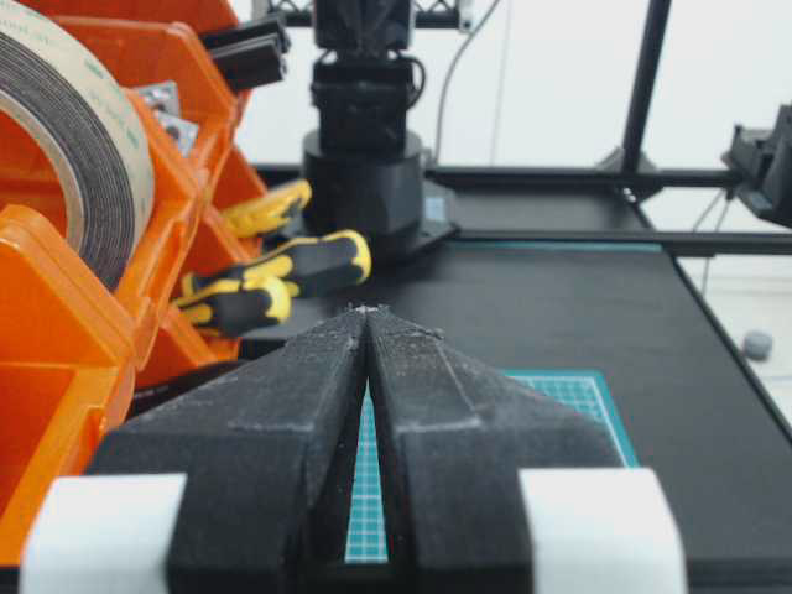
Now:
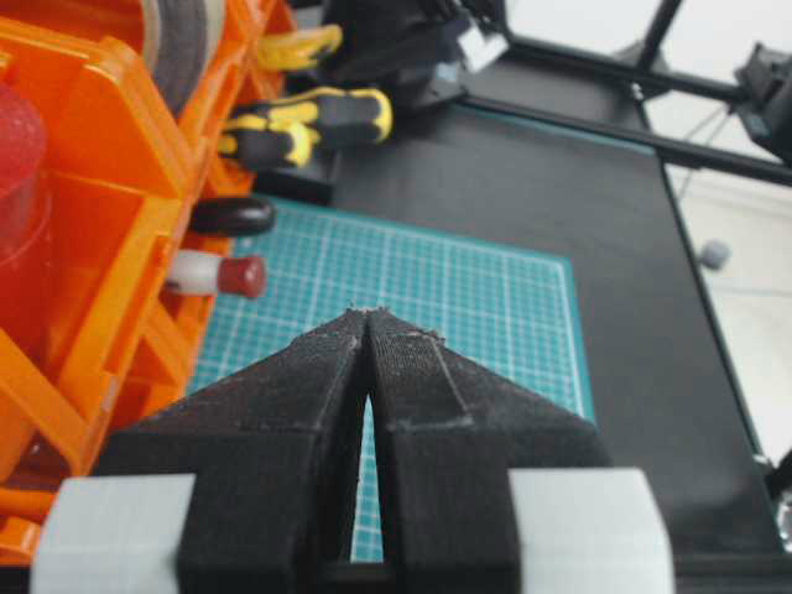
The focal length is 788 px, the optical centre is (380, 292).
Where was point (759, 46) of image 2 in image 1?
[738, 128]
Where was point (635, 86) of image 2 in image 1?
[626, 190]
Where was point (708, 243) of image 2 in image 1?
[746, 335]
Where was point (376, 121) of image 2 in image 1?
[355, 261]
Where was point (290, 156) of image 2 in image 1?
[269, 313]
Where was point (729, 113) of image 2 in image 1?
[728, 197]
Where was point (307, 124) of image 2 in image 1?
[283, 277]
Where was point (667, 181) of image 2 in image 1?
[683, 275]
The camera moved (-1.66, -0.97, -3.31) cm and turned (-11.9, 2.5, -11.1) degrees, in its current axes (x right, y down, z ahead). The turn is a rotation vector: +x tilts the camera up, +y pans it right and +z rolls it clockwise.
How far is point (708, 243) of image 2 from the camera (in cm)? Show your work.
Match in image 1: (746, 335)
Lens distortion: small
With the camera's turn undone = (746, 335) rotated by (11.9, -2.5, 11.1) degrees = (706, 238)
Parallax in y = 238 − 243 = -5 px, too small to triangulate
Estimated depth ≈ 198.1 cm
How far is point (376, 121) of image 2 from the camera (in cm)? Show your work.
Match in image 1: (355, 261)
Lens distortion: small
With the camera's turn undone = (355, 261) rotated by (11.9, -2.5, 11.1) degrees = (342, 86)
Parallax in y = 86 − 121 = -35 px
Pixels from centre = 86 − 292 = -206 px
Depth = (focal length × move down − pixels from centre × move ahead) / parallax = (788 × (-0.97) − (-206) × (-3.31)) / (-35) = (-764.36 − 681.86) / (-35) = -1446.22 / (-35) = 41.3 cm
